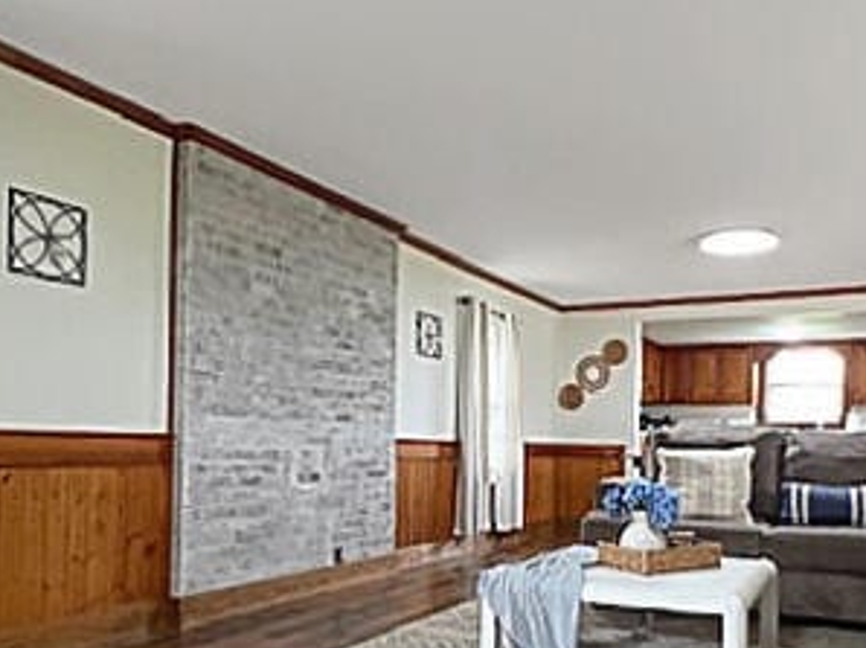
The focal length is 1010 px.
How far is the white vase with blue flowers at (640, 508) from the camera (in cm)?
364.1
